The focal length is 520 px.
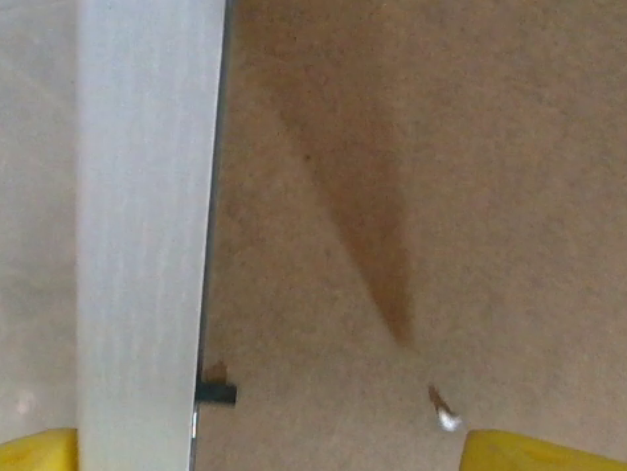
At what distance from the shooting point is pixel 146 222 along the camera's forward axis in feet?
0.244

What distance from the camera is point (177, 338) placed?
0.261ft

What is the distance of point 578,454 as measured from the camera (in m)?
0.080

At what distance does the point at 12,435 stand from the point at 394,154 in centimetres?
9.7

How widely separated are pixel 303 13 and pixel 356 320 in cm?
6.0

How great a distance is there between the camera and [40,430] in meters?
0.103

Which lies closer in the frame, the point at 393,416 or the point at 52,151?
the point at 52,151

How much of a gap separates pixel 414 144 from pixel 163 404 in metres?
0.066

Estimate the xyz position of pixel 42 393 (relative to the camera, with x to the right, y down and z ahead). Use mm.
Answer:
(-55, 32, 101)

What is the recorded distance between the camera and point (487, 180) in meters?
0.108

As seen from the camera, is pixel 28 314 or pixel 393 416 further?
pixel 393 416

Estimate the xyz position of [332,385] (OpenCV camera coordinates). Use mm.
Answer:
(4, 33, 113)

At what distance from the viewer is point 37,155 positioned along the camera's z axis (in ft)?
0.290

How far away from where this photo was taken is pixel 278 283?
0.343 ft

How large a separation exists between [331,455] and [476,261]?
0.055 meters

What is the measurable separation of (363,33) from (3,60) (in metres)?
0.062

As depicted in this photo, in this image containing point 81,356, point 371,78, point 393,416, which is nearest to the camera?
point 81,356

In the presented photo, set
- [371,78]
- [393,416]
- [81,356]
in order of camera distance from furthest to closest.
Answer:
[393,416]
[371,78]
[81,356]

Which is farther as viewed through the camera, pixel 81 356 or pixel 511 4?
pixel 511 4

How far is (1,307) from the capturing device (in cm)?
9.4

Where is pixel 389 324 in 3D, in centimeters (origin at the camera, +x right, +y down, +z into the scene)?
(1.6, 1.9, 11.2)

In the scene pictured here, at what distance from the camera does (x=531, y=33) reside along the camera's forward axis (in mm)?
101

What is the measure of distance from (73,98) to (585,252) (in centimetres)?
10.8
